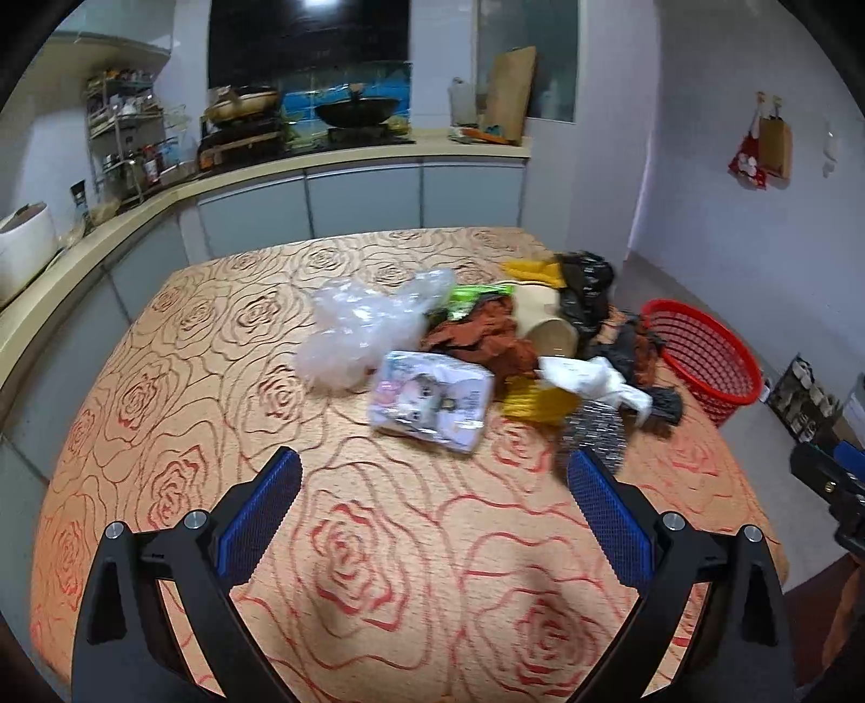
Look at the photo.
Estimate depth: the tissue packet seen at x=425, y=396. The camera is 214 millimeters from the tissue packet seen at x=425, y=396.
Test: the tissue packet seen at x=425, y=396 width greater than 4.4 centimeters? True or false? True.
